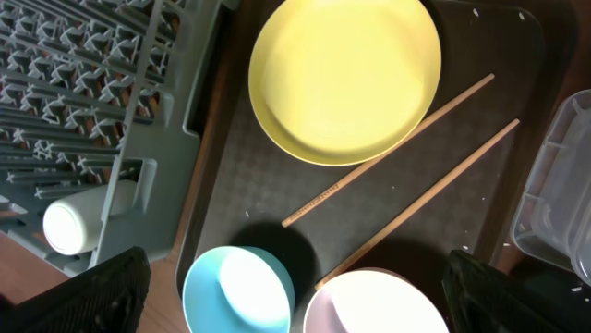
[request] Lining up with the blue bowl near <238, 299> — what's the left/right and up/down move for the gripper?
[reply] Left: 6.2 cm / down: 20.6 cm.
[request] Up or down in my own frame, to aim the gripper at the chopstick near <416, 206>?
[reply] Down.
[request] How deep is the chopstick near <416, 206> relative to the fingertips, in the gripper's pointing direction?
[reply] ~16.4 cm.
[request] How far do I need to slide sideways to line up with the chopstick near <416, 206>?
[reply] Right: 11.3 cm.
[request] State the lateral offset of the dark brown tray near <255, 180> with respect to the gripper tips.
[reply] Left: 4.3 cm.
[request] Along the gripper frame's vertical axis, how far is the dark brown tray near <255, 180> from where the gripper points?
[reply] Down: 8.3 cm.
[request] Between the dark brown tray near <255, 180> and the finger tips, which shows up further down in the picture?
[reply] The finger tips.
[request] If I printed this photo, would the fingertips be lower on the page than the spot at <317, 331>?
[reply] No.
